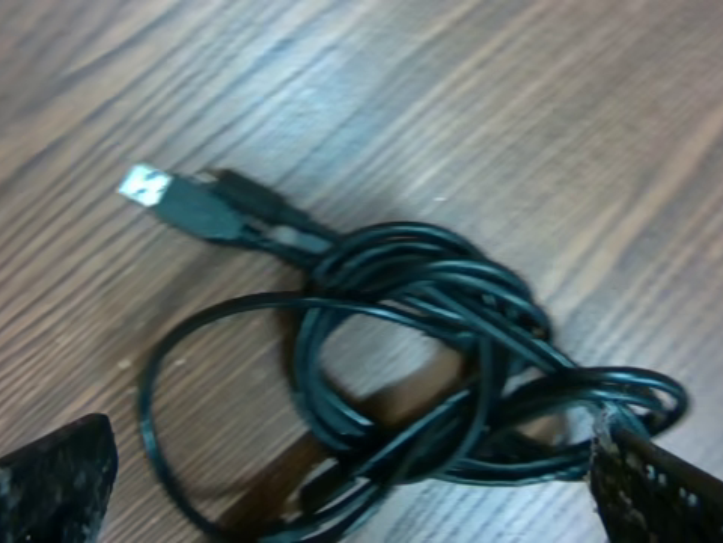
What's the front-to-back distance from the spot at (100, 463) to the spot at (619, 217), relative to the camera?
9.8 centimeters, approximately.

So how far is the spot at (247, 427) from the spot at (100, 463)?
Roughly 9.7 centimeters in a straight line.

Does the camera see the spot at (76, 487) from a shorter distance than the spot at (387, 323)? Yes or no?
Yes

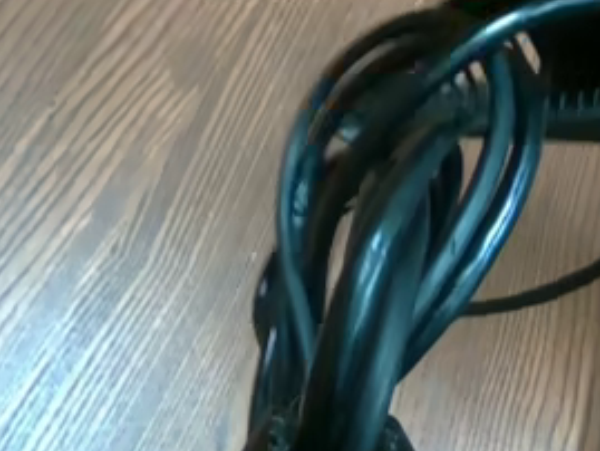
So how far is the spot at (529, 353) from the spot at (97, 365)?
Roughly 23.3 centimeters in a straight line.

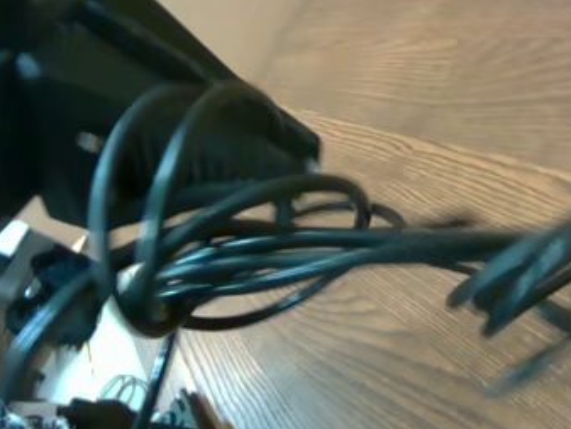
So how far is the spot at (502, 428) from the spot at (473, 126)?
Roughly 27.6 centimeters in a straight line.

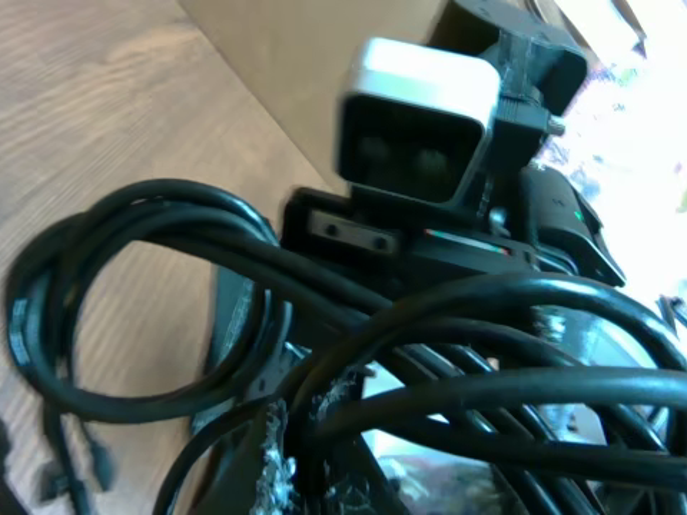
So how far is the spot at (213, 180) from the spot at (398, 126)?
Roughly 55.2 centimeters in a straight line.

